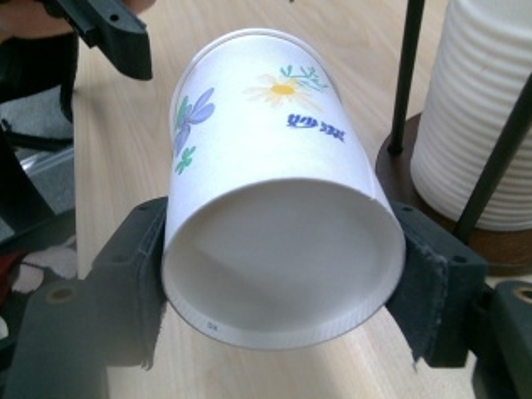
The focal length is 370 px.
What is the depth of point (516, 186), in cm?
14.5
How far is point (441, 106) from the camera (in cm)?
14.9
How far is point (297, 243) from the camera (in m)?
0.069
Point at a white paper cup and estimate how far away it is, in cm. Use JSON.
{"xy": [281, 265], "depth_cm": 7.2}
